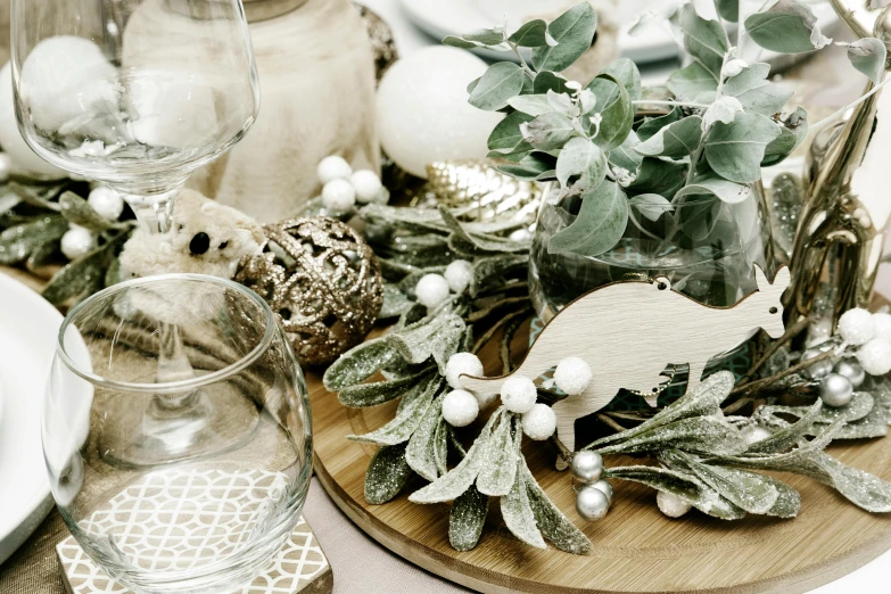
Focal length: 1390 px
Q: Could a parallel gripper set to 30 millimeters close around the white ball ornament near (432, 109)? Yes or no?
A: No
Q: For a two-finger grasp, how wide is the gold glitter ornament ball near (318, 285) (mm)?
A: 63 millimeters
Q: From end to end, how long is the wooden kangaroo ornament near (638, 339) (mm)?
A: 129 millimeters
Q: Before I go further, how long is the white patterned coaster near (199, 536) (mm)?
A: 89 millimeters
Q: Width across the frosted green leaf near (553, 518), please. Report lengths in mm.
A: 11 millimeters
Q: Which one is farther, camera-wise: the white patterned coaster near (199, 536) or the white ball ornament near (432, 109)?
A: The white ball ornament
